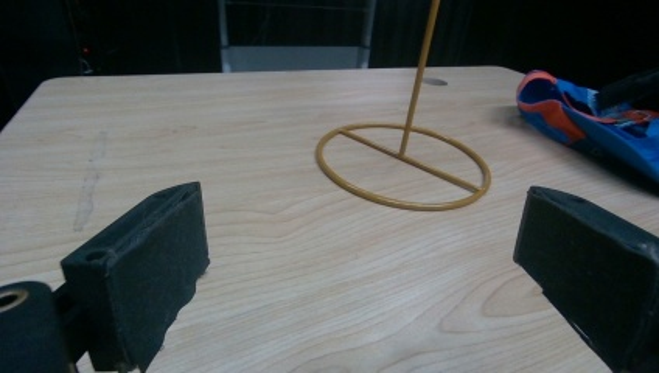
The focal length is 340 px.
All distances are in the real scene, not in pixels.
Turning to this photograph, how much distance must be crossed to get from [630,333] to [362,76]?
54.0 centimetres

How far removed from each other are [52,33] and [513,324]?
1.448 m

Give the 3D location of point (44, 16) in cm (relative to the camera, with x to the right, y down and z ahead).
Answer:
(-88.4, -52.9, 104.2)

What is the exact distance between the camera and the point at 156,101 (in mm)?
390

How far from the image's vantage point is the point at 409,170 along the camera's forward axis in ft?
0.984

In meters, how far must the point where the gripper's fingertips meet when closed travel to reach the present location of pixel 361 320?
0.081

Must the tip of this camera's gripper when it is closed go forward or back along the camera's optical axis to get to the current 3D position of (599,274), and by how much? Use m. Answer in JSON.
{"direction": "back", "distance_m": 0.044}

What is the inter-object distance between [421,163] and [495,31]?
4.626ft

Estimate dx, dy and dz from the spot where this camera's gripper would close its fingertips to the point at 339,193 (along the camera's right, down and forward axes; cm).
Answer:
(-0.2, -0.1, 14.7)

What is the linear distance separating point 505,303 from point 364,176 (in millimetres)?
141

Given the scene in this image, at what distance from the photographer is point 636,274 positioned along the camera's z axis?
61 millimetres

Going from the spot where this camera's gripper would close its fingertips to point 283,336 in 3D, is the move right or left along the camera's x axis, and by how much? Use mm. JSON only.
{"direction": "left", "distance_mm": 31}

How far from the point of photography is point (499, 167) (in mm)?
322

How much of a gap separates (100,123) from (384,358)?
0.339 meters

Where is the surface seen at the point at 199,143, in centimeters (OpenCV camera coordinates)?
(-11.8, -3.9, 31.0)

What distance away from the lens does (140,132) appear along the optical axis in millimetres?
321

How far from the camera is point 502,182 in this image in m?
0.295

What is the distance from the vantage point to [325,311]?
6.69 inches

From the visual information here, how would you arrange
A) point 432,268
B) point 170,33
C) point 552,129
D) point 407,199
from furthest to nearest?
1. point 170,33
2. point 552,129
3. point 407,199
4. point 432,268

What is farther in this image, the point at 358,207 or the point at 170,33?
the point at 170,33

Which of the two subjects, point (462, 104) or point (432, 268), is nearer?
point (432, 268)

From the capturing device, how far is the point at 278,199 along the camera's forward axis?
247 mm

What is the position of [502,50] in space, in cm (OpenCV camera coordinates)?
(73.8, -57.2, 141.0)

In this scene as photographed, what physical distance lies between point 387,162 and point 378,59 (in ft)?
7.273

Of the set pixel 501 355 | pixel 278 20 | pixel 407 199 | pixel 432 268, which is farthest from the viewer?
pixel 278 20

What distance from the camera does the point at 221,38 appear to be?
1553mm

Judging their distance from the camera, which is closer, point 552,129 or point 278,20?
point 552,129
